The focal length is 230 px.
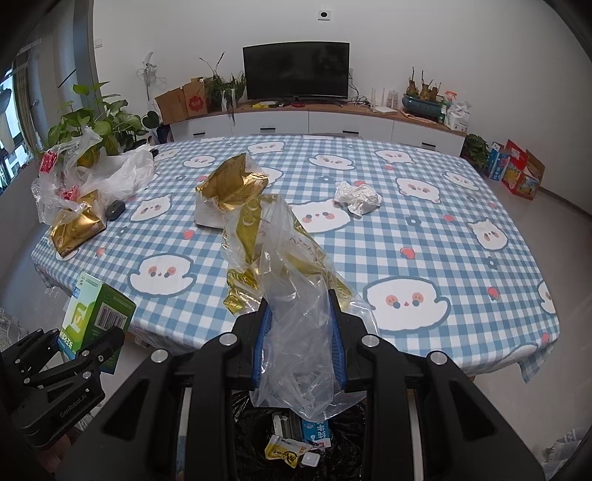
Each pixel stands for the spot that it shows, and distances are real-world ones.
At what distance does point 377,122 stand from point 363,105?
0.22 meters

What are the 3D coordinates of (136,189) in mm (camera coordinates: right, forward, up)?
(-405, 442, 125)

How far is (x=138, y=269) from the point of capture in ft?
0.95

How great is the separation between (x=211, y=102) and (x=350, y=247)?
1.63 m

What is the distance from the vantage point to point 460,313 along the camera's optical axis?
23.3 cm

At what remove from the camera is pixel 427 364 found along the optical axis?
0.197 feet

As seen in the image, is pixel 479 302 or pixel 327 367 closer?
pixel 327 367

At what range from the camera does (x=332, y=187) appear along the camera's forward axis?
1.399 feet

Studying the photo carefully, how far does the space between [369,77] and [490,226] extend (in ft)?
4.75

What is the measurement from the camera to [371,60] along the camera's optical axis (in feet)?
3.79

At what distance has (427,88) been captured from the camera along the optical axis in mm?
1142

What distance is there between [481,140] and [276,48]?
167.3cm

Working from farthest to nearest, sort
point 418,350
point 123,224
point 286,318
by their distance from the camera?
point 123,224
point 418,350
point 286,318

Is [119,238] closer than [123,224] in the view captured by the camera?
Yes

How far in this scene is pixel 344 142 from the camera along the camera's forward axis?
0.59 meters

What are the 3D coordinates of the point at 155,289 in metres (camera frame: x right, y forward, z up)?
(-0.205, 0.268, -0.068)

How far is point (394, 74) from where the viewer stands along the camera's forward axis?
119.9 centimetres
